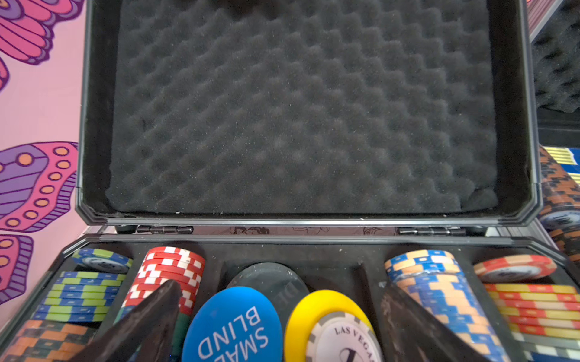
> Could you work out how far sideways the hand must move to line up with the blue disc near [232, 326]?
Left: 2.5 cm
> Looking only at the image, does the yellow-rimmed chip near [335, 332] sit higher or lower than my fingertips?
Lower
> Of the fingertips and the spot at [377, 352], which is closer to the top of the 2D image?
The fingertips
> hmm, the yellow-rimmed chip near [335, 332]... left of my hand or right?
Right
